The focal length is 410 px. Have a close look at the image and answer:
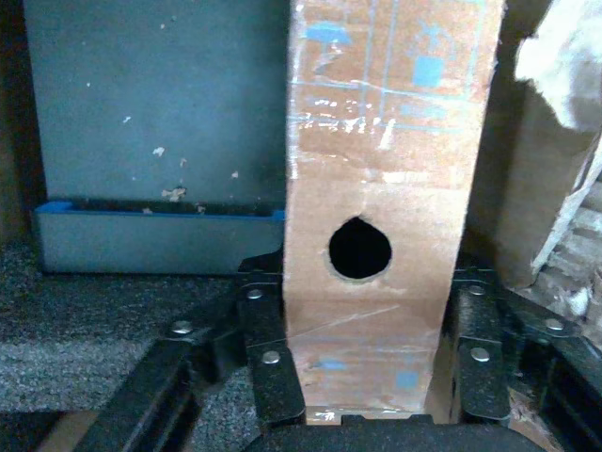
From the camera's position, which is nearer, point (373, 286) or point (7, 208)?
point (373, 286)

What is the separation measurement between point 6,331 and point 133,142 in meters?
0.124

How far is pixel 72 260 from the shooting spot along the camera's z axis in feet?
0.889

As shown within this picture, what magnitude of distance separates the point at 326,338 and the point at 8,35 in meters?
0.278

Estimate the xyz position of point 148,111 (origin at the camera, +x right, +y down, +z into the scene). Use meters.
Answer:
(-0.093, -0.070, 0.262)

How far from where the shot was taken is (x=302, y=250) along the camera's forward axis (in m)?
0.111

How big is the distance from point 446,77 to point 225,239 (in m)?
0.202

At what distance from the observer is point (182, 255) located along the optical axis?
0.274m

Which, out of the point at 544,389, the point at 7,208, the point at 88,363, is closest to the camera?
the point at 544,389

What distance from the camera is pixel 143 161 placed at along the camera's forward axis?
0.271 metres

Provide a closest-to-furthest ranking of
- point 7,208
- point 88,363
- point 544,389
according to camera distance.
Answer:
point 544,389 → point 88,363 → point 7,208

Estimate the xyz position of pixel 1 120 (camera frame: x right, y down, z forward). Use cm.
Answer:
(-19.0, -6.8, 27.9)

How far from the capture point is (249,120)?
0.264 m

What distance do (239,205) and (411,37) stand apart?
20.1cm

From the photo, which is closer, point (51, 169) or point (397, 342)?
point (397, 342)

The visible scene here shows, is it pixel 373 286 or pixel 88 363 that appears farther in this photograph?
pixel 88 363

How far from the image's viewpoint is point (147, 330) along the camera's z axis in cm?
22.0

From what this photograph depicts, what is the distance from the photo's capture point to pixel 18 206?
0.983 feet

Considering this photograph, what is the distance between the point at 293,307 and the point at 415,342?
37 millimetres

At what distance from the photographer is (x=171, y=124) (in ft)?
0.869

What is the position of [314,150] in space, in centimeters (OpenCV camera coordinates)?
(0.4, -1.9, 10.1)

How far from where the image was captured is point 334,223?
10.7 centimetres

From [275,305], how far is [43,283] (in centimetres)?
20.9
